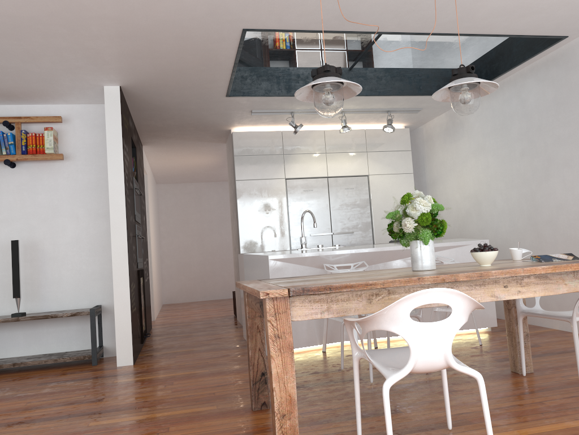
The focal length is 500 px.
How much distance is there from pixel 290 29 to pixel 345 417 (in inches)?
104

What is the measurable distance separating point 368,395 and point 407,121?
4.50 meters

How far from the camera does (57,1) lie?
305 cm

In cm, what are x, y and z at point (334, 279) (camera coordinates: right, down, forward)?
(23, 31, 253)

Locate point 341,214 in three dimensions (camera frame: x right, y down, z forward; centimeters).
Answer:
(67, -3, 651)

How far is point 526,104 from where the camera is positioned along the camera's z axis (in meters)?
4.88

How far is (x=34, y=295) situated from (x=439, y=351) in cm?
414

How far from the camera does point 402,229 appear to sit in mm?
2718

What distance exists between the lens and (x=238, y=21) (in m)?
3.49

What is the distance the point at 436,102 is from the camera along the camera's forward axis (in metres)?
5.86

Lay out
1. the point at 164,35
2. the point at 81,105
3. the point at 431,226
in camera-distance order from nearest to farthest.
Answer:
the point at 431,226, the point at 164,35, the point at 81,105

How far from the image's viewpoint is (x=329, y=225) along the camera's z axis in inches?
255

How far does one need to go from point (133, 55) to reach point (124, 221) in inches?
56.6

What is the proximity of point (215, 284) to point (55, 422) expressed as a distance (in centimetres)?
773

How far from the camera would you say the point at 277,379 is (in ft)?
6.97

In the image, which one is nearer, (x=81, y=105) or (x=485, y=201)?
(x=81, y=105)

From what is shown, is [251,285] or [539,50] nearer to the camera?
[251,285]

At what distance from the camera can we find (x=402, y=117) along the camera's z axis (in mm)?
6453

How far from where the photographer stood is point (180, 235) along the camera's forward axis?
34.6 ft

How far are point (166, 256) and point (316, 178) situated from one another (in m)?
5.12

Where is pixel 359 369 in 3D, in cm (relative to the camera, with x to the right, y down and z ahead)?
(52, 111, 367)

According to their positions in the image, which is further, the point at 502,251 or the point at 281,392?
the point at 502,251

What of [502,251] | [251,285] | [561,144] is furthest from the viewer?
[502,251]
